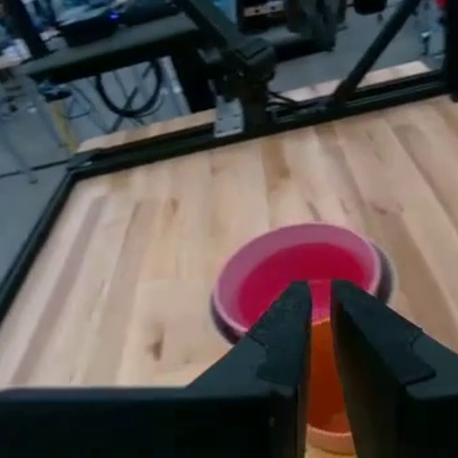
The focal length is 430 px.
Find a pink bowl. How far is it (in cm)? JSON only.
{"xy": [307, 252], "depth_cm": 43.6}
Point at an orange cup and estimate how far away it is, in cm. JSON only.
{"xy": [333, 410], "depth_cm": 31.6}
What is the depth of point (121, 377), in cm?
44.4
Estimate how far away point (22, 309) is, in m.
0.56
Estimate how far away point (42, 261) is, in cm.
63.2
